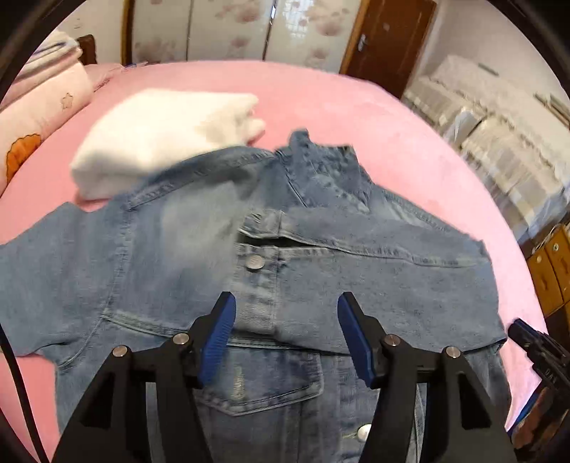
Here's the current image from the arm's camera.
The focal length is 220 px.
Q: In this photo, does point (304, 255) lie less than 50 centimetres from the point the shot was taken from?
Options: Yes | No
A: Yes
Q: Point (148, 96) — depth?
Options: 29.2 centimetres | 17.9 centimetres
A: 29.2 centimetres
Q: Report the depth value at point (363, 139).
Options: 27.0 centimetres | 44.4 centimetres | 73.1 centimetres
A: 44.4 centimetres
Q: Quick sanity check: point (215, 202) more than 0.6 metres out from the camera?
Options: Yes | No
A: No
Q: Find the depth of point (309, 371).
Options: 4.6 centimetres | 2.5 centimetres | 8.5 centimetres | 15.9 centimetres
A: 15.9 centimetres
